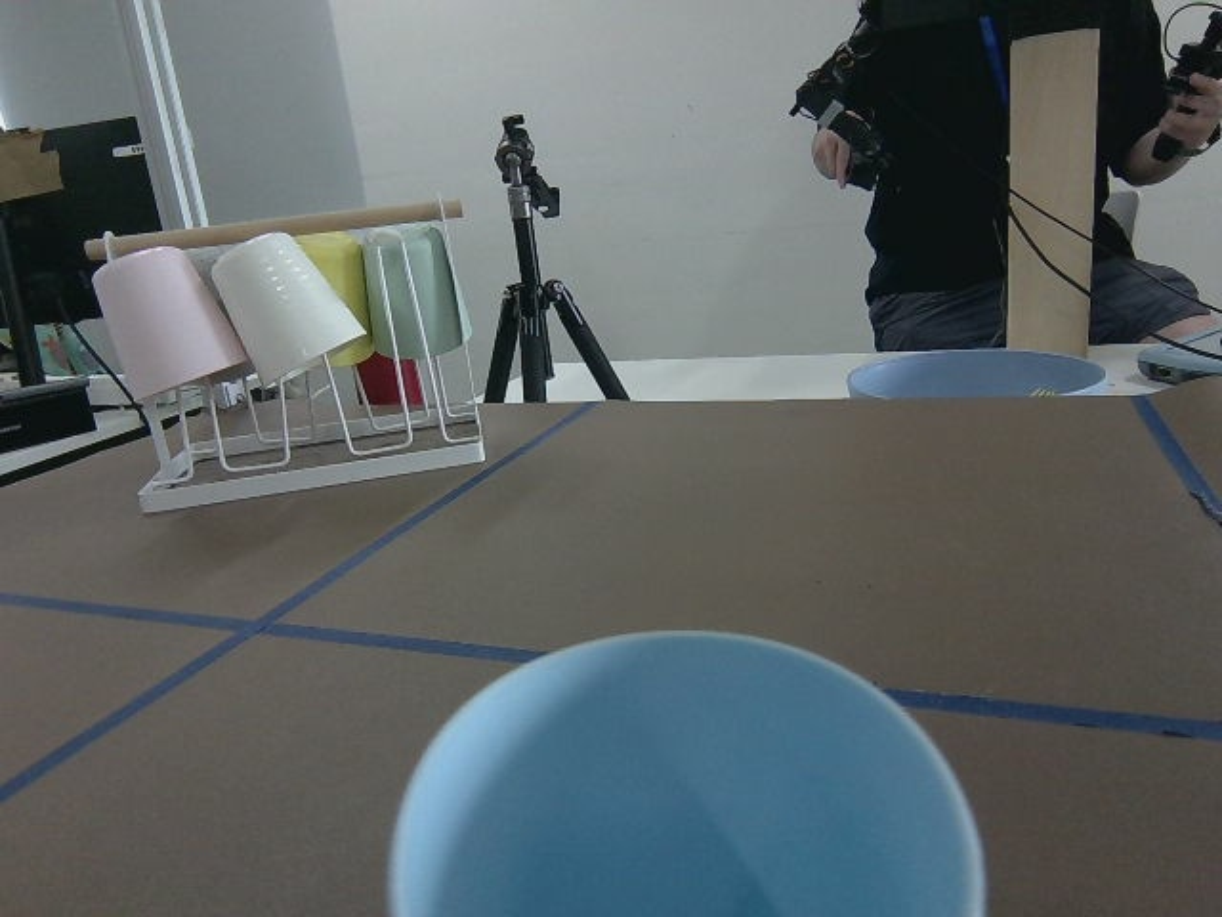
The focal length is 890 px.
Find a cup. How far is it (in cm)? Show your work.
Position in the image: (291, 319)
Edge pixels: (254, 238), (315, 361)
Apparent size = √((315 − 254)² + (361 − 238)²) = 137 px
Actual size ≈ 8.8 cm
Distance from the camera = focal length × actual size ÷ apparent size = 890 × 8.8 ÷ 137 = 57.2 cm
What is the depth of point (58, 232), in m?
1.49
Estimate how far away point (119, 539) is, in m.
0.54
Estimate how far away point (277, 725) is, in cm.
32.1
